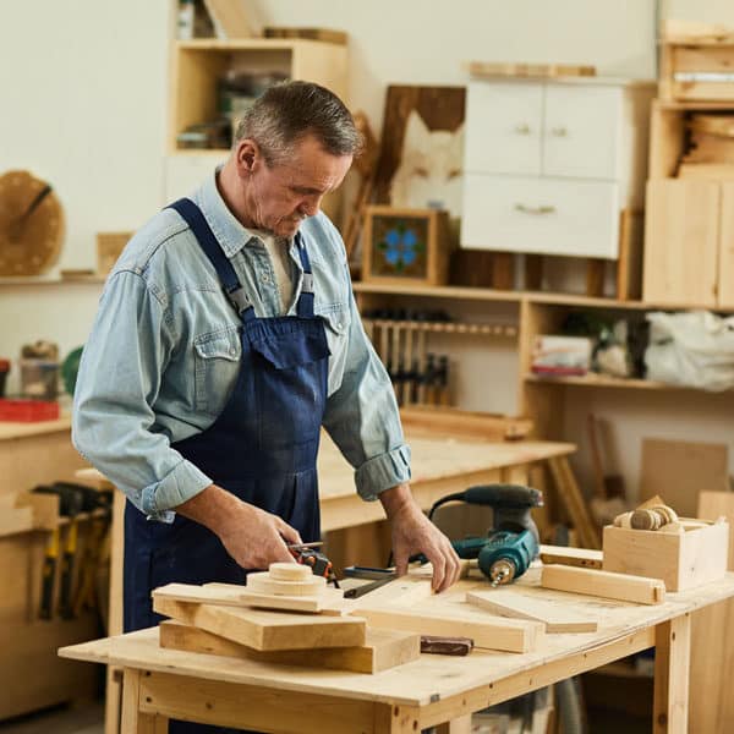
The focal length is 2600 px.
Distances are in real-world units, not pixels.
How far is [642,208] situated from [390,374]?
1.23m

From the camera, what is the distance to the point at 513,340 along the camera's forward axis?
10.3m

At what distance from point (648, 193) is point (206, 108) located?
85.3 inches

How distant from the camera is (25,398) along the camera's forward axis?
922 centimetres

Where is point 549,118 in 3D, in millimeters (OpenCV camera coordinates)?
(665, -905, 9459)

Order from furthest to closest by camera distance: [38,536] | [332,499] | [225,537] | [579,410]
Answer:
1. [579,410]
2. [38,536]
3. [332,499]
4. [225,537]

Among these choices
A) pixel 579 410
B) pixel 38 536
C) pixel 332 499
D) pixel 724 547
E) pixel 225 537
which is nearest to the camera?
pixel 225 537

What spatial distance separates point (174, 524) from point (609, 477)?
17.2ft

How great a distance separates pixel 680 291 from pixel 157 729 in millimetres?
5315

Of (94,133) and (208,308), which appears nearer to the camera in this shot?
(208,308)

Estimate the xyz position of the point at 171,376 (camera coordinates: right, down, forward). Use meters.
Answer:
(-0.36, 0.02, 4.80)

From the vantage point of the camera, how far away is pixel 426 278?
32.9 feet

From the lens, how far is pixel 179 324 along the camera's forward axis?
15.6ft

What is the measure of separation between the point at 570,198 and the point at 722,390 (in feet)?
2.91

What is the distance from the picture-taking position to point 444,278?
10128 millimetres

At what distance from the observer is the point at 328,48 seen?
10268mm

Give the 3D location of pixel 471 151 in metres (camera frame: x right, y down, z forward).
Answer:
(0.39, -0.80, 9.65)

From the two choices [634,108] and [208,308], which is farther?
[634,108]

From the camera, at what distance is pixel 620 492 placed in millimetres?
9941

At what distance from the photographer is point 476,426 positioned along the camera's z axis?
9372 millimetres

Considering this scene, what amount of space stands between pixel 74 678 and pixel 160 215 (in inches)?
171

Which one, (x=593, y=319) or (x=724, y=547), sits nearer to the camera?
(x=724, y=547)

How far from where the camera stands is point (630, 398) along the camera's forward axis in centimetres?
1005
